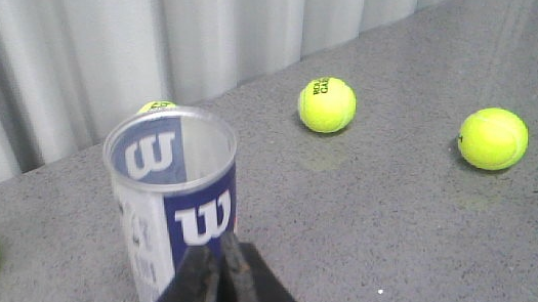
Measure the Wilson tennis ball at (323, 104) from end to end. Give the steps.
Physical size ≈ 6.6 cm
Edges: (298, 104), (356, 104)
Size in the image = 356 − 298 = 58 px
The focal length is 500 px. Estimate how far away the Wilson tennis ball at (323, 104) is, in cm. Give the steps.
Distance from the camera = focal length × physical size ÷ size in the image = 500 × 6.6 ÷ 58 = 56.9 cm
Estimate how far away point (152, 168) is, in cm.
32.0
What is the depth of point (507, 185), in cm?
53.5
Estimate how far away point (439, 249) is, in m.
0.476
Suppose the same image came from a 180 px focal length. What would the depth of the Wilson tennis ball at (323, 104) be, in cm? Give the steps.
Distance from the camera = focal length × physical size ÷ size in the image = 180 × 6.6 ÷ 58 = 20.5 cm
